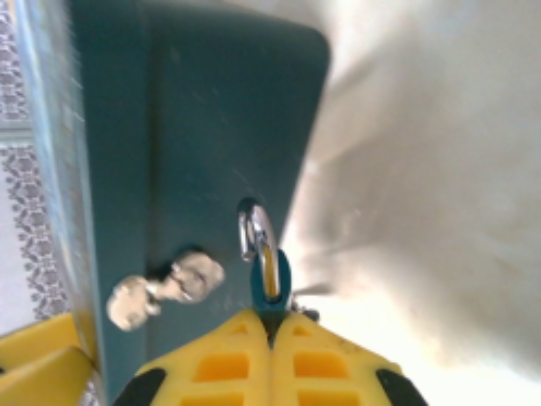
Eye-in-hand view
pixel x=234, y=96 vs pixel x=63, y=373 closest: Pixel x=234, y=96.
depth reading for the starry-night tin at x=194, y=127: 9 cm.
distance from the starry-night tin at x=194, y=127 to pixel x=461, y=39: 7 cm.
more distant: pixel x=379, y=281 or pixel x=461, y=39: Pixel x=379, y=281.
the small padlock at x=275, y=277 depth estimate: 9 cm.
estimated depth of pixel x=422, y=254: 9 cm.
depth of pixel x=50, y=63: 8 cm.
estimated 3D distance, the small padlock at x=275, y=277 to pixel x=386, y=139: 5 cm.
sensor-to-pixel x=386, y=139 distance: 10 cm.
